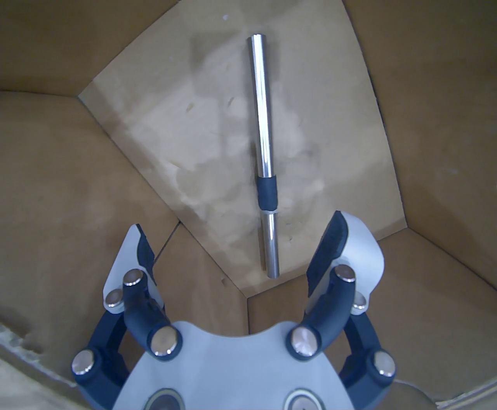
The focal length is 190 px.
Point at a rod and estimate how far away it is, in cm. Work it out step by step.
Location: (266, 177)
Opposite edges: (255, 34), (273, 278)
Size in pixels = √((273 - 255)² + (278 - 34)²) = 245 px
True size ≈ 23.1 cm
Depth = focal length × true size / size in pixels = 190 × 23.1 / 245 = 17.9 cm
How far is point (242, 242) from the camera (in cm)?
21.6
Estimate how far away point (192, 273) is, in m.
0.177
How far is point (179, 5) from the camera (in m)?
0.128
